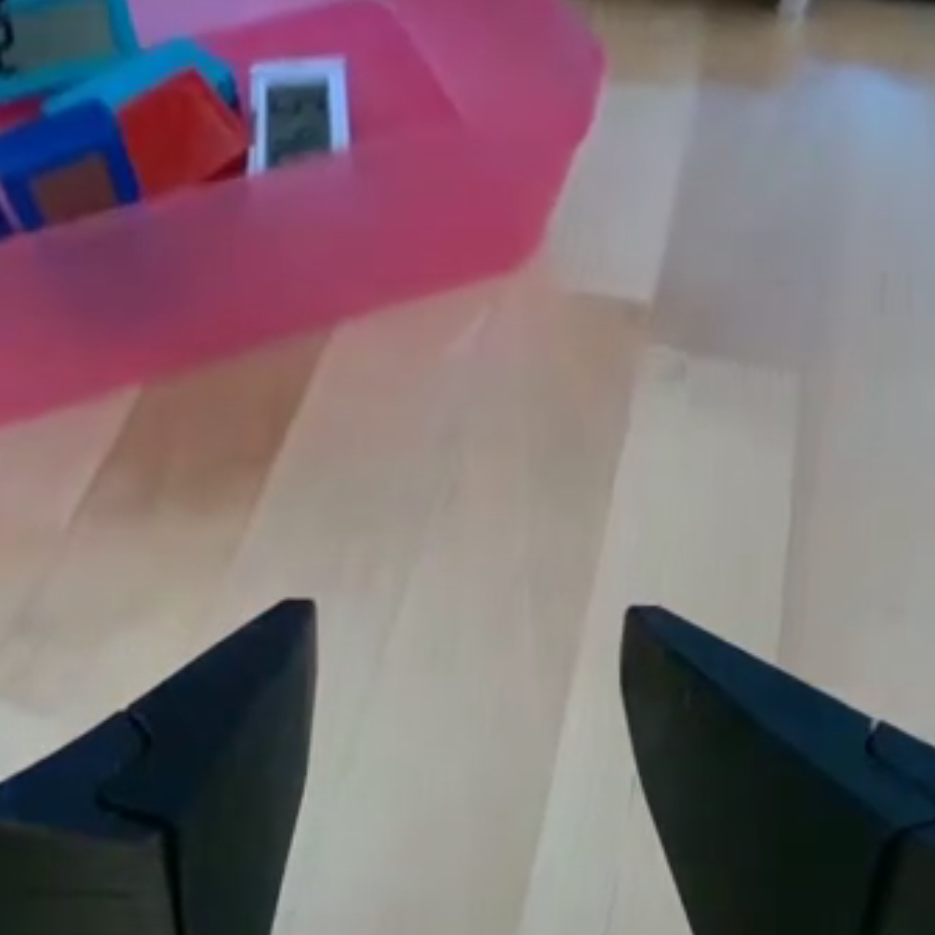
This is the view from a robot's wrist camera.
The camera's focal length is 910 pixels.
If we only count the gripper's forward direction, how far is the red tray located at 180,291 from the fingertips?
about 0.151m

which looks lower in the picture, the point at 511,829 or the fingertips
the point at 511,829

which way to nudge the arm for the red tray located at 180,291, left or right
left

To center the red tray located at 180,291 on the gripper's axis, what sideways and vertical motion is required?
left 0.065m, up 0.021m

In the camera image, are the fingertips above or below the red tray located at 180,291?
below

